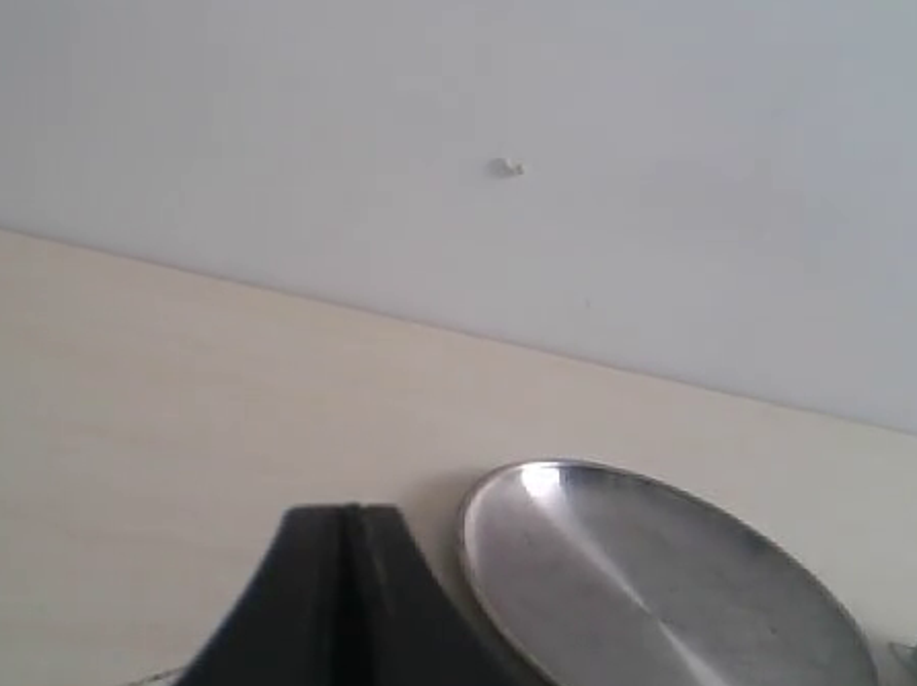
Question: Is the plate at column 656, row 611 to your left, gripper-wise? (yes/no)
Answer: No.

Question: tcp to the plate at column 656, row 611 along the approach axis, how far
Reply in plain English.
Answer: I'd say 12.0 inches.

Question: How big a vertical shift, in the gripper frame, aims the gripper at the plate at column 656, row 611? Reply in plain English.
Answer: You need 9.3 inches down.

